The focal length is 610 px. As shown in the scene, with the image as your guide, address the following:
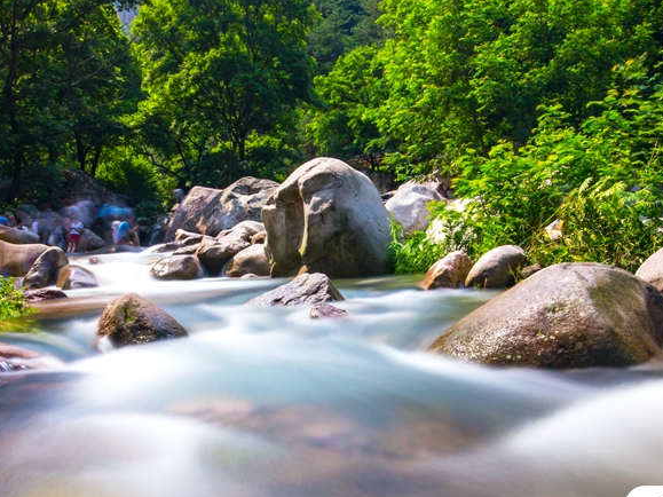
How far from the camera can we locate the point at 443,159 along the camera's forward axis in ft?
57.4

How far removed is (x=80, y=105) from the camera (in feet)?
83.9

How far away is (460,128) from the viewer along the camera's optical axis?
16.4m

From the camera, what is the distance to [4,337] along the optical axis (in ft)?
20.1

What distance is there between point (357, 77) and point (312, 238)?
22346 mm

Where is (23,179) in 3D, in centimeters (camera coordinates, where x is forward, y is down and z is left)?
(2383, -269, 1193)

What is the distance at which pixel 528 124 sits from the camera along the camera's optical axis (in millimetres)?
15479

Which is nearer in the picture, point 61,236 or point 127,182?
point 61,236

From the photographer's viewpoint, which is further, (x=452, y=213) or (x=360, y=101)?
(x=360, y=101)

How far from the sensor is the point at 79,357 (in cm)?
562

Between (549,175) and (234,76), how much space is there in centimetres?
2262

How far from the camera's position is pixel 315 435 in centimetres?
350

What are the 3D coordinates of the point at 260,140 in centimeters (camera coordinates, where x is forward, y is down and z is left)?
(3321, -589, 384)

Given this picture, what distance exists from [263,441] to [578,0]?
15289 mm

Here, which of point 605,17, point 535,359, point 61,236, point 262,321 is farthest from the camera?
point 61,236

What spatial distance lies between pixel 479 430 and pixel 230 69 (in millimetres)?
27719

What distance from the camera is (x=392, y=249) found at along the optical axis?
11.4 m

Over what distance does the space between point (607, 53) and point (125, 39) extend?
22156 millimetres

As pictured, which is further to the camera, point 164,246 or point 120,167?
point 120,167

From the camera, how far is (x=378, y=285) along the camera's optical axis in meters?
9.54

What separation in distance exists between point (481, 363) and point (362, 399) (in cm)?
104

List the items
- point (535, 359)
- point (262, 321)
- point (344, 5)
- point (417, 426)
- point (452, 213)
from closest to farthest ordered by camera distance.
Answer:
point (417, 426)
point (535, 359)
point (262, 321)
point (452, 213)
point (344, 5)

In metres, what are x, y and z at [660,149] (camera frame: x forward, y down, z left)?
(7.81, -1.28, -4.24)
